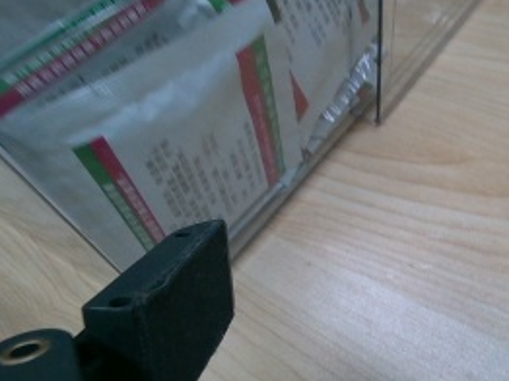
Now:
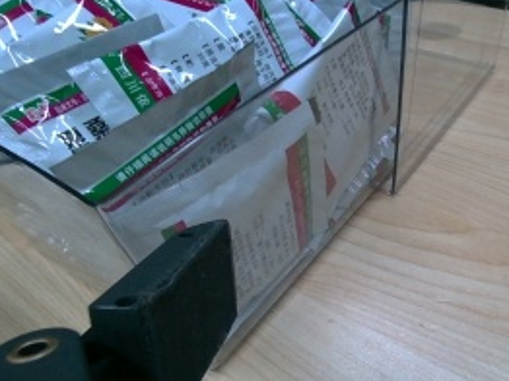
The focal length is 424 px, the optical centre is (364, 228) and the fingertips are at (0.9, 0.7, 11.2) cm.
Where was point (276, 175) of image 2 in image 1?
[227, 87]
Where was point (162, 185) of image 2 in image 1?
[68, 89]
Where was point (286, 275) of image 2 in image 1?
[255, 214]
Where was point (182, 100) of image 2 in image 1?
out of view
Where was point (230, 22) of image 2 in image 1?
out of view
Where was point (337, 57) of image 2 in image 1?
out of view
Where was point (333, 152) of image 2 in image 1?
[301, 65]
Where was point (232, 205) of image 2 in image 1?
[169, 120]
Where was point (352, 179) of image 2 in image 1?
[328, 104]
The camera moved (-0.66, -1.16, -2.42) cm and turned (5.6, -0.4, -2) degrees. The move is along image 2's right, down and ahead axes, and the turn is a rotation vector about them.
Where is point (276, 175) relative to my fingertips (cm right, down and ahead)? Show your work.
Same point in image 1: (227, 87)
Lens distortion: small
Corrected for the turn = (227, 87) rotated by (-5.6, 0.4, 2) degrees = (238, 128)
Disparity in y = 128 − 175 = -47 px
Pixels from centre = 128 − 228 = -100 px
Depth = (focal length × move down − pixels from centre × move ahead) / disparity = (424 × (-1.16) − (-100) × (-2.42)) / (-47) = (-491.84 − 242) / (-47) = -733.84 / (-47) = 15.6 cm
Right of the camera = (x − centre x) × depth / focal length = (276 − 364) × 15.6 / 424 = -3.2 cm
Down from the camera = (y − centre y) × depth / focal length = (175 − 228) × 15.6 / 424 = -1.9 cm
Offset = (right, down, depth) − fingertips = (-3.2, -1.9, 15.6) − (0.9, 0.7, 11.2) = (-4.1, -2.6, 4.4) cm
Between the fingers? no
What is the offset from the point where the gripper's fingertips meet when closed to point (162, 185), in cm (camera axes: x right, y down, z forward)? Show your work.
Same point in image 1: (68, 89)
Lens distortion: small
Corrected for the turn = (68, 89) rotated by (-5.6, 0.4, 2) degrees = (85, 124)
Disparity in x = 85 − 162 = -77 px
Pixels from centre = 85 − 364 = -279 px
Depth = (focal length × move right − pixels from centre × move ahead) / disparity = (424 × (-0.66) − (-279) × (-2.42)) / (-77) = (-279.84 − 675.18) / (-77) = -955.02 / (-77) = 12.4 cm
Right of the camera = (x − centre x) × depth / focal length = (162 − 364) × 12.4 / 424 = -5.9 cm
Down from the camera = (y − centre y) × depth / focal length = (185 − 228) × 12.4 / 424 = -1.3 cm
Offset = (right, down, depth) − fingertips = (-5.9, -1.3, 12.4) − (0.9, 0.7, 11.2) = (-6.8, -2.0, 1.2) cm
Between the fingers? no
